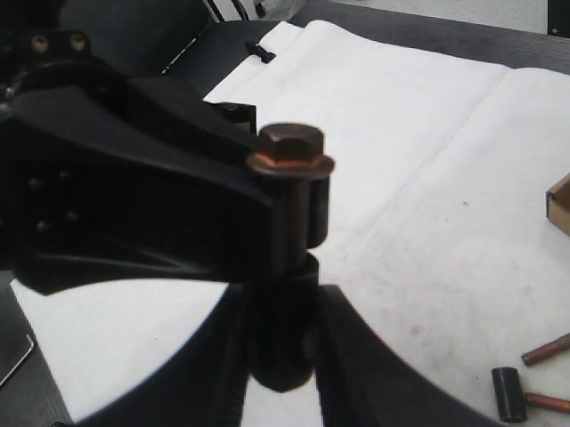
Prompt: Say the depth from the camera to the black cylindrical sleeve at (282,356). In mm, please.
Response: Approximately 108 mm.

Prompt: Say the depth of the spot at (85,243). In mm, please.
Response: Approximately 118 mm.

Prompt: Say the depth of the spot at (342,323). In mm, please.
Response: Approximately 94 mm.

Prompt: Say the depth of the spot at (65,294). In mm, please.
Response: Approximately 578 mm.

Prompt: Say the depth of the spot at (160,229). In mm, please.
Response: Approximately 103 mm.

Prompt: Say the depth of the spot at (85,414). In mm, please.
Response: Approximately 458 mm.

